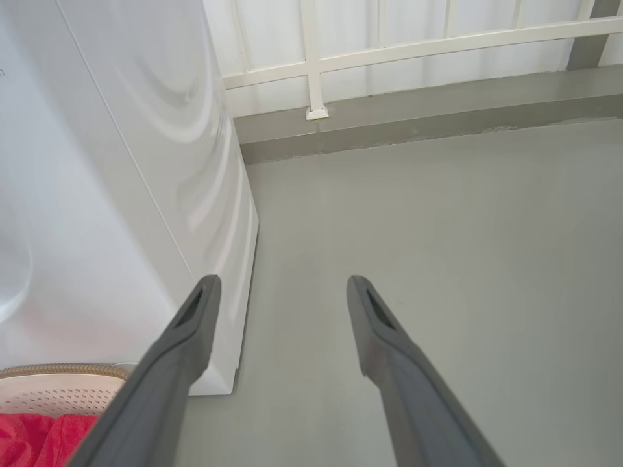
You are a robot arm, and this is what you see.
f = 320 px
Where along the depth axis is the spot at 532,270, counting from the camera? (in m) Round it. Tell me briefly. Relative to the camera, the spot at 532,270 sits at a depth of 0.61m.
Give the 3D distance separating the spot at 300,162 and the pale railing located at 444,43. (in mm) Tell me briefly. The straight-line distance between the spot at 300,162 and the pale railing located at 444,43 is 573mm.
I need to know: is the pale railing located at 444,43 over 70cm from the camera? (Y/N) Y.
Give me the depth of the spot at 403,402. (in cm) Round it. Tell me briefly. From the viewpoint of this photo, the spot at 403,402 is 7cm away.
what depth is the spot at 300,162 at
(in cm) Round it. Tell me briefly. Along the camera's viewing axis, the spot at 300,162 is 108cm out.
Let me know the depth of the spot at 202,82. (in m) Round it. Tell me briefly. The spot at 202,82 appears at a camera distance of 0.48m.
